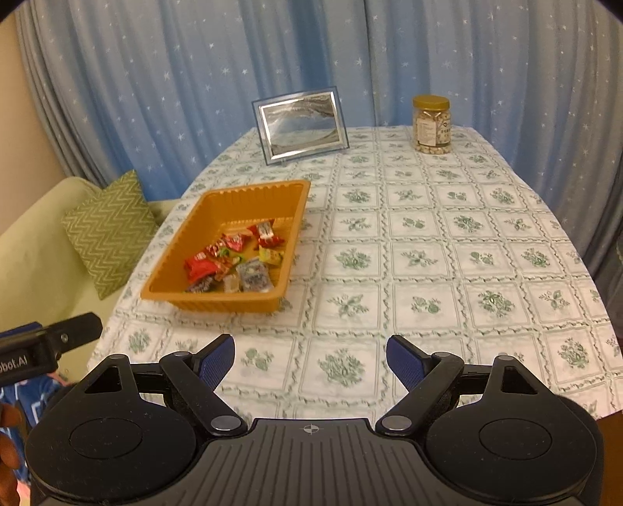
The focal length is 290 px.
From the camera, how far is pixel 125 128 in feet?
3.193

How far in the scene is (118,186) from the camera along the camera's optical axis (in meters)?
0.932

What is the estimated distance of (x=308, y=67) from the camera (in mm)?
808

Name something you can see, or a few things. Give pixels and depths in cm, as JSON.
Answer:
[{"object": "gold lid", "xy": [432, 102], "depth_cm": 57.5}, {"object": "zigzag cushion", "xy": [111, 230], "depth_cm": 91.3}, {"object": "orange plastic tray", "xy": [171, 249], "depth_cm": 42.2}]

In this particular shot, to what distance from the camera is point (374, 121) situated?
85.1 cm

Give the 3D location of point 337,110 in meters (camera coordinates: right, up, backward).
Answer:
(0.069, 0.407, -0.664)

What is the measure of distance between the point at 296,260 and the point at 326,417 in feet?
0.812

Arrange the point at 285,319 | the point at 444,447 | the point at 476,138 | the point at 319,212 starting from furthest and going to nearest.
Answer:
1. the point at 476,138
2. the point at 319,212
3. the point at 285,319
4. the point at 444,447

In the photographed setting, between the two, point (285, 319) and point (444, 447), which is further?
point (285, 319)

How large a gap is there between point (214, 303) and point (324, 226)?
235mm

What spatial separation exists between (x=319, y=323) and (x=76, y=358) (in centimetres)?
98.6

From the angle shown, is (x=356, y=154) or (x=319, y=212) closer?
(x=319, y=212)

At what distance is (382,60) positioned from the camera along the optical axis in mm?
707

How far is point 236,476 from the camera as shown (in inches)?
1.62

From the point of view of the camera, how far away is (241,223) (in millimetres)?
551

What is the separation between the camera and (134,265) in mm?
988

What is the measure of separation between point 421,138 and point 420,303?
1.594 feet

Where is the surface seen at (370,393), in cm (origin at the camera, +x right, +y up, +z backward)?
(6.3, -13.1, -28.4)
